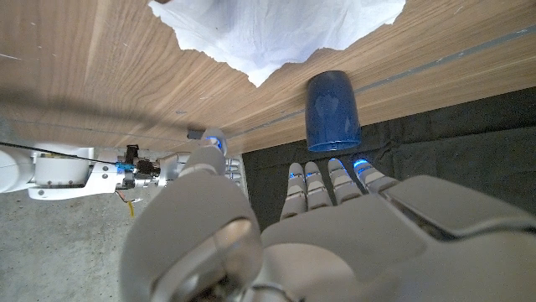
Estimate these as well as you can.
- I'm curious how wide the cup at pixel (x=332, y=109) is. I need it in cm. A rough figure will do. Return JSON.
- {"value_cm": 8}
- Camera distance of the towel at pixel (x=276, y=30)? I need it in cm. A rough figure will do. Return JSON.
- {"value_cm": 20}
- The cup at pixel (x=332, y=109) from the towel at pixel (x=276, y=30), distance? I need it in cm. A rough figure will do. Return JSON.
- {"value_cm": 13}
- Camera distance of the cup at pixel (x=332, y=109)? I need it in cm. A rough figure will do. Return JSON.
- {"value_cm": 28}
